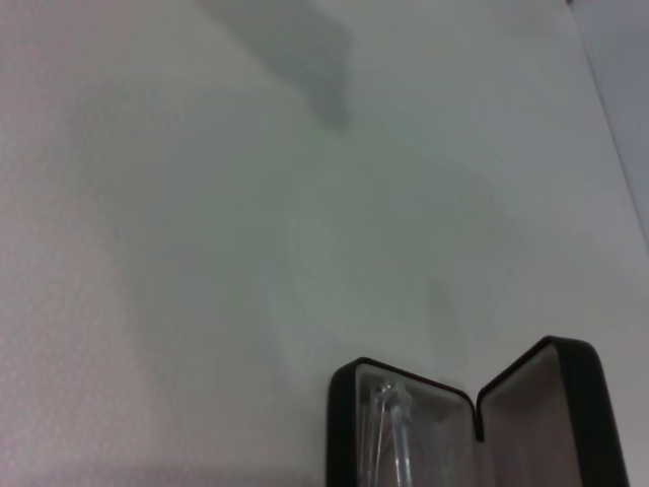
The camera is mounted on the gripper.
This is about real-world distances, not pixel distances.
The vector from the spot at <311, 33> to the spot at <287, 330> has a length of 16.2 cm.
Depth-wise, the spot at <572, 97> exceeds the spot at <257, 57> by 23.7 cm.
The depth of the spot at <311, 33> is 31.0 cm.
